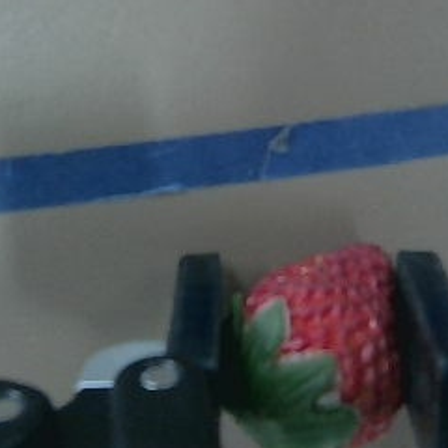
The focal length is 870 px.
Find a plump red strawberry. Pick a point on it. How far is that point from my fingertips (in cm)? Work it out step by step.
Where the fingertips would meet: at (310, 309), depth ~ 15.9 cm
Plump red strawberry: at (314, 325), depth ~ 13.5 cm
Forward = object depth - fingertip depth = 13.5 - 15.9 = -2.4 cm
Right of the fingertips ~ -0.1 cm
Down from the fingertips ~ -0.3 cm
Total distance = sqrt(forward**2 + right**2 + down**2) = sqrt((-2.4)**2 + (-0.1)**2 + (-0.3)**2) = 2.4 cm
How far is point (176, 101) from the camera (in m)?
0.147
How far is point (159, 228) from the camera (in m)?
0.153
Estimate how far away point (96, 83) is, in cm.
14.5
